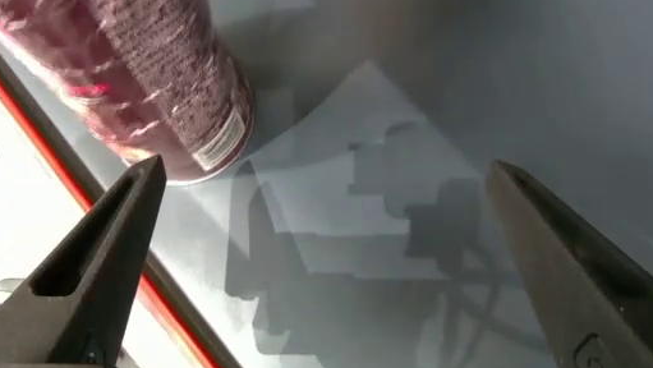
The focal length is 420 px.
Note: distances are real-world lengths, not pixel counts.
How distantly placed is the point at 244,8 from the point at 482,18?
0.431 ft

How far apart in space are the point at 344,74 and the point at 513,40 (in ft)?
0.312

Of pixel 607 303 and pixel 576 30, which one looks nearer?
pixel 607 303

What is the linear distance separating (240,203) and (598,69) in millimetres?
204

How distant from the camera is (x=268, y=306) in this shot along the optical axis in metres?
0.195

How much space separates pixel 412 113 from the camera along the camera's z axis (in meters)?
0.223

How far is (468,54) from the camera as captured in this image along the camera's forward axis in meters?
0.232

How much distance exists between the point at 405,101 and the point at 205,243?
0.126 meters

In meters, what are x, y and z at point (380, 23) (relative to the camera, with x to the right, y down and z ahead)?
(0.029, -0.088, 0.232)

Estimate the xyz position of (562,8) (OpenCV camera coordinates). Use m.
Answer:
(0.130, -0.097, 0.239)

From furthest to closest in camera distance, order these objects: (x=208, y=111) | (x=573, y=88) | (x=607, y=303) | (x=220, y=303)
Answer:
1. (x=573, y=88)
2. (x=220, y=303)
3. (x=208, y=111)
4. (x=607, y=303)

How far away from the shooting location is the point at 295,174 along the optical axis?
0.210m

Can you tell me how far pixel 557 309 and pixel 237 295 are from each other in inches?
5.50

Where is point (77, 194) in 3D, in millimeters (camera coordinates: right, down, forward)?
(-121, 5, 194)

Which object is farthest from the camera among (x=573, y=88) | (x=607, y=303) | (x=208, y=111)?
(x=573, y=88)

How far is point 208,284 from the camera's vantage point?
0.195 m

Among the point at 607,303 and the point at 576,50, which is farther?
the point at 576,50

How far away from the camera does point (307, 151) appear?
8.40 inches

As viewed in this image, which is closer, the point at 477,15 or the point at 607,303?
the point at 607,303

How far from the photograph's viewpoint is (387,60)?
0.228 metres

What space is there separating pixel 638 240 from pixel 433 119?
0.118 meters

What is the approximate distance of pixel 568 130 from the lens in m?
0.228

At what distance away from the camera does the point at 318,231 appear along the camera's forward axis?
8.07 inches
